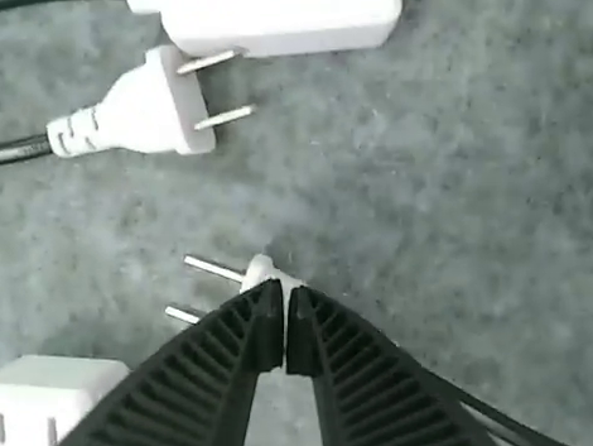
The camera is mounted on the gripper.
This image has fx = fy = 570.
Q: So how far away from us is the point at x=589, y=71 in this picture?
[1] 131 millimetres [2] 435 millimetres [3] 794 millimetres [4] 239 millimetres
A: 1
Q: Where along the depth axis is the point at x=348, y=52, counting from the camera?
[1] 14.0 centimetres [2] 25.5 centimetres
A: 1
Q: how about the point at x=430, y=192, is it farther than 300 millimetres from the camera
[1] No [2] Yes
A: 1
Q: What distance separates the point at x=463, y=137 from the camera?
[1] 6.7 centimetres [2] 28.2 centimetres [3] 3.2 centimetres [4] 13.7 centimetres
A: 4
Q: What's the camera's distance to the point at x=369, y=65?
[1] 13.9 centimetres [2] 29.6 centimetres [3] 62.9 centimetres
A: 1
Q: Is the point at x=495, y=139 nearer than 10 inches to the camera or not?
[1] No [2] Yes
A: 2
